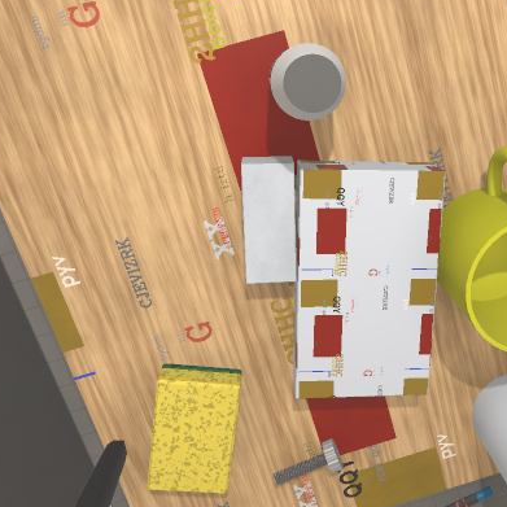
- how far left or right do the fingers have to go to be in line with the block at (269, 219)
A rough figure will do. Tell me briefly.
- 4 centimeters left, approximately.
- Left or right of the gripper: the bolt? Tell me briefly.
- Going by the photo, left.
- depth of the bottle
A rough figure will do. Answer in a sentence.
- I'd say 31 centimeters.
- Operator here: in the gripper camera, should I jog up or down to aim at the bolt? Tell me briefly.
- Down, as the camera sees it.
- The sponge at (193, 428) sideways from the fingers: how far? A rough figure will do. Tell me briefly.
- 10 centimeters left, roughly.
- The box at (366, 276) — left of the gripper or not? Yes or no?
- no
